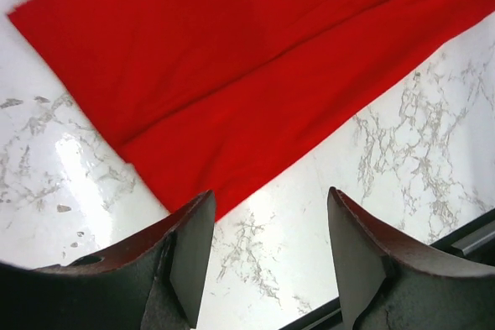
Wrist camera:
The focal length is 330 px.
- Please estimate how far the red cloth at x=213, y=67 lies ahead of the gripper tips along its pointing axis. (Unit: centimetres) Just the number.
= 17.4
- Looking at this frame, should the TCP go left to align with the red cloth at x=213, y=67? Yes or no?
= Yes
